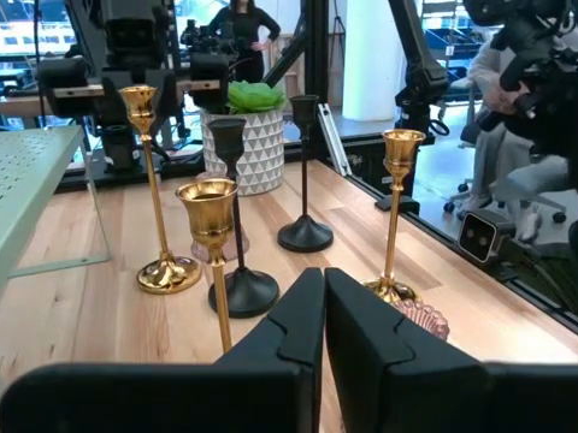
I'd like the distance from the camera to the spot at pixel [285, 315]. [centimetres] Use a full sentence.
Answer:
Seen from the camera, the spot at pixel [285, 315] lies at a depth of 7.5 cm.
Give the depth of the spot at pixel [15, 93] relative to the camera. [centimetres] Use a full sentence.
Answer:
The spot at pixel [15, 93] lies at roughly 184.7 cm from the camera.
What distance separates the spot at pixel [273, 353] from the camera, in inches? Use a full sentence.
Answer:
The spot at pixel [273, 353] is at a depth of 2.4 in.
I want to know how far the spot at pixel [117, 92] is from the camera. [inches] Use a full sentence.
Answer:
The z-distance from the camera to the spot at pixel [117, 92] is 15.4 in.
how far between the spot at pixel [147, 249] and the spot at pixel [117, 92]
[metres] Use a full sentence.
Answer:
The 3D distance between the spot at pixel [147, 249] and the spot at pixel [117, 92] comes to 0.187 m.
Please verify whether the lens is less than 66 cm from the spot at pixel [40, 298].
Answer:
yes
